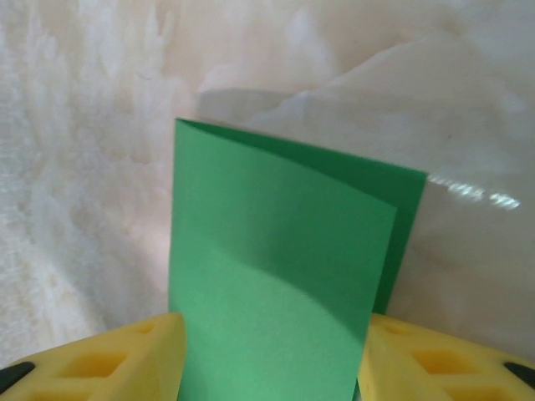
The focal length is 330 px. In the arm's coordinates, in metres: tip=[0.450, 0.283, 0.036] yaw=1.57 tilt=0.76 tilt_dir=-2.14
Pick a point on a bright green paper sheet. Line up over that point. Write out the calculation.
Bright green paper sheet: at (290, 230)
Where the gripper would land: (307, 306)
Error right in the image ≈ -0.006 m
Error up in the image ≈ 0.026 m
Image right, in the arm's axes = (cos(yaw), sin(yaw)) = (cos(1.57), sin(1.57)) = (0.001, 1.000)
Image up, in the arm's axes = (-sin(yaw), cos(yaw)) = (-1.000, 0.001)
Move = error right · image right + error up · image up = -0.006 · (0.001, 1.000) + 0.026 · (-1.000, 0.001) = (-0.026, -0.006) m
New position = tip + move = (0.450, 0.283) + (-0.026, -0.006) = (0.424, 0.277) m
Length of the move = √((-0.026)² + (-0.006)²) = 0.027 m
Lined up to begin with (within 0.02 m)? 0.027 ≥ 0.02, so no
